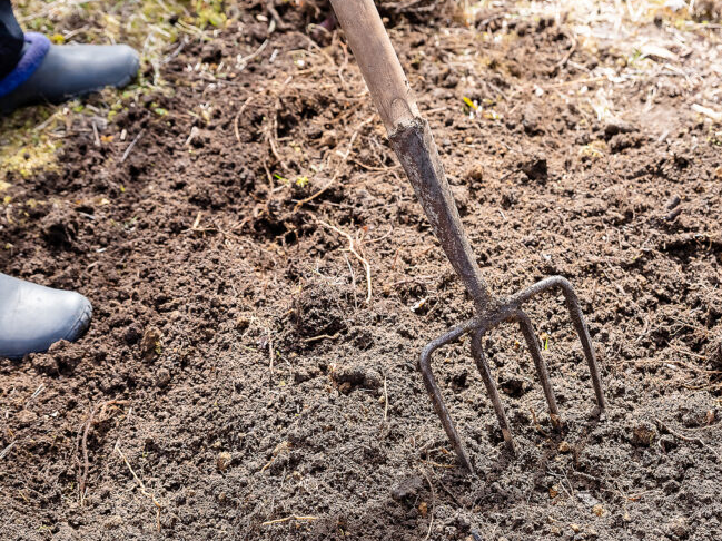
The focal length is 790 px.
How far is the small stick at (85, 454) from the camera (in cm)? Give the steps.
Opposite edges: (96, 403), (80, 503)
Actual size: about 29.2 cm
Apparent size = sqrt((96 - 80)^2 + (503 - 403)^2) = 101 px
Distance = focal length * actual size / apparent size = 790 * 29.2 / 101 = 228.4 cm
